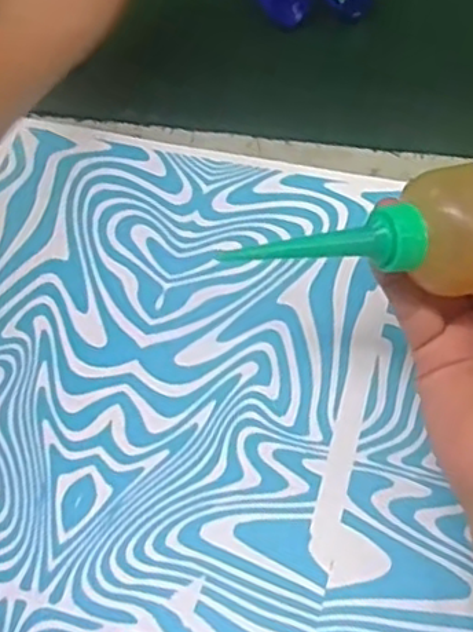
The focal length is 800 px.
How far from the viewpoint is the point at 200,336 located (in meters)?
0.445

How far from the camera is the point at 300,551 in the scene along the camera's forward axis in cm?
38.6

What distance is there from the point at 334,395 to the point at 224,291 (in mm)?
88

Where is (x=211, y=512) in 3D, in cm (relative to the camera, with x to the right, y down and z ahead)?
(-1.1, 9.2, 40.1)

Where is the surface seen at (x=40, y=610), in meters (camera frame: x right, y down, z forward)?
(-0.088, 0.131, 0.392)

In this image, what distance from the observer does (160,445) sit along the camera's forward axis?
421mm

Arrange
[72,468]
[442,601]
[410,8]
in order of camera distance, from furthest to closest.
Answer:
[410,8] > [72,468] > [442,601]

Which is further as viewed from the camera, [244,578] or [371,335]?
[371,335]

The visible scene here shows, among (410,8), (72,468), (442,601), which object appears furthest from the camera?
(410,8)

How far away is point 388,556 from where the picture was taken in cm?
37.9

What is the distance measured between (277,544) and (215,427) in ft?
0.214

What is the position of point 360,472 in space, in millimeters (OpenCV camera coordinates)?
(61, 75, 400)

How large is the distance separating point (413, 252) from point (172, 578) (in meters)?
0.186

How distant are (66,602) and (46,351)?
12.9cm

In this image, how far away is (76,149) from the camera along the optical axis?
518 millimetres

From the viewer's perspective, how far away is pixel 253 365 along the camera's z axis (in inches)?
17.05

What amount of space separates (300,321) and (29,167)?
20.8 centimetres

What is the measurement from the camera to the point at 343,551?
1.257ft

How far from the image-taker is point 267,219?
48.0 centimetres

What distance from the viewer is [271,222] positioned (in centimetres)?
47.9

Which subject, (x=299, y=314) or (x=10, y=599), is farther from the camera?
(x=299, y=314)

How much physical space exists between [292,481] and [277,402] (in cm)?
4.1
